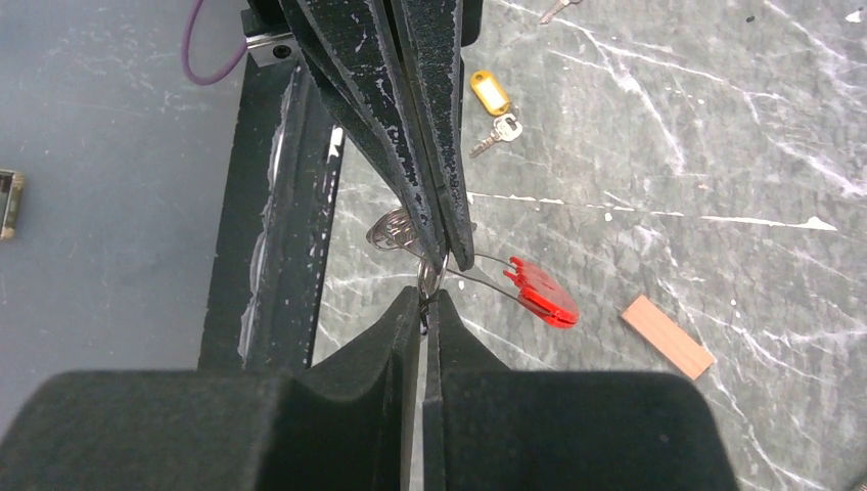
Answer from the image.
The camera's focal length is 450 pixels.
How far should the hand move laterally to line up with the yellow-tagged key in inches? 2.1 in right
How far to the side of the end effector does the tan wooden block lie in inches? 7.5 in right
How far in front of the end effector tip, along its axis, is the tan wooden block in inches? Roughly 3.6 in
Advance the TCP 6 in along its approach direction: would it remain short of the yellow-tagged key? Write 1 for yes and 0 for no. 1
